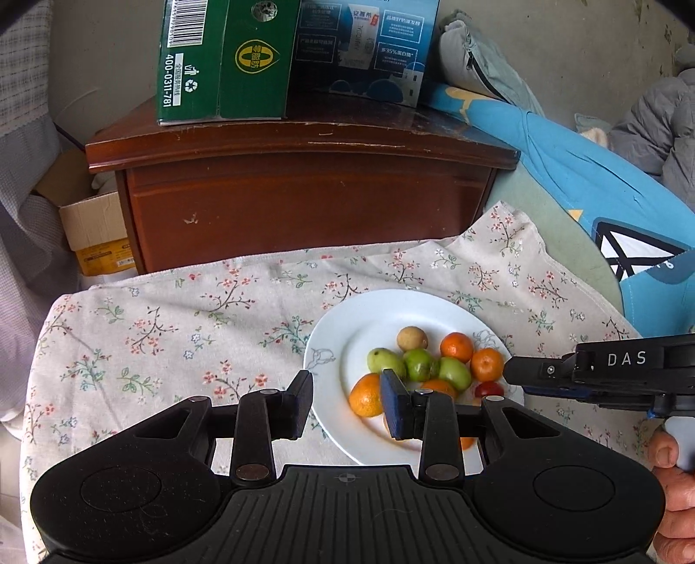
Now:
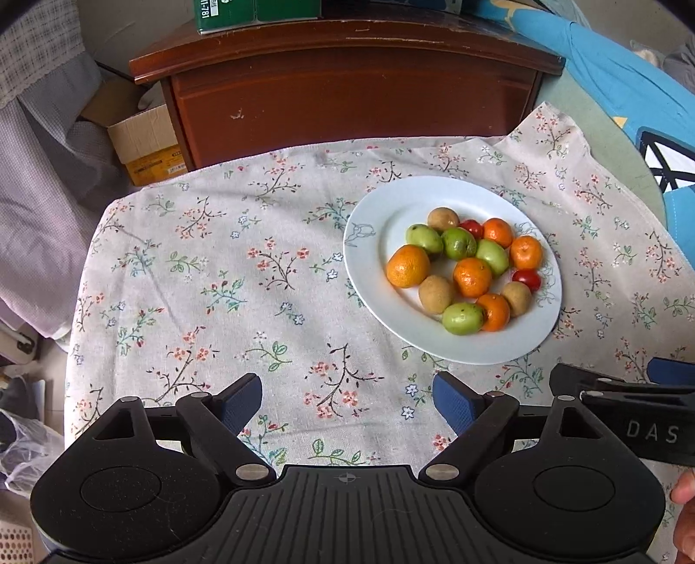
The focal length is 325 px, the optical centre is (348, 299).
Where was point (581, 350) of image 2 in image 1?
hidden
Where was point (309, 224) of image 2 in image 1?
[266, 347]
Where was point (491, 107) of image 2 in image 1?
[445, 209]
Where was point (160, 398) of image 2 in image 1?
hidden
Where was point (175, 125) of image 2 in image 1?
[127, 223]
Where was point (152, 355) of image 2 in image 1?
hidden
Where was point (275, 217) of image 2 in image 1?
[229, 337]
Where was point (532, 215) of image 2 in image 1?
[489, 320]
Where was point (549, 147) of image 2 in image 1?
[502, 245]
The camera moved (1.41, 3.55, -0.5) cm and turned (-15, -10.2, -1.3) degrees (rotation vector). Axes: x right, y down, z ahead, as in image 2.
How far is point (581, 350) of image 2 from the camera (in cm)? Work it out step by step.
In image 1: hidden, so can't triangulate
Depth by eye: about 22.9 cm
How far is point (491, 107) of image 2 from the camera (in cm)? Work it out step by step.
In image 1: (445, 209)
Lens distortion: too large to triangulate
Depth by eye: about 33.4 cm
